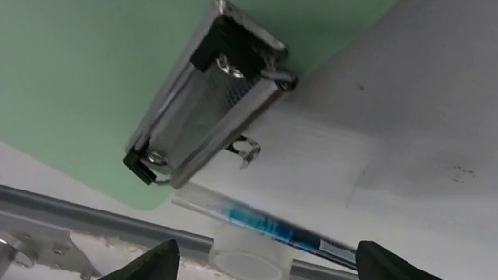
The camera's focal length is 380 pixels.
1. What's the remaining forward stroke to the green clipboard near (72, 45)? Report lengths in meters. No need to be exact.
0.05 meters
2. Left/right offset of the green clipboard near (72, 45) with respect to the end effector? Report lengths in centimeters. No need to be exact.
7 centimeters to the left
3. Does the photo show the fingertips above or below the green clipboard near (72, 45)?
below
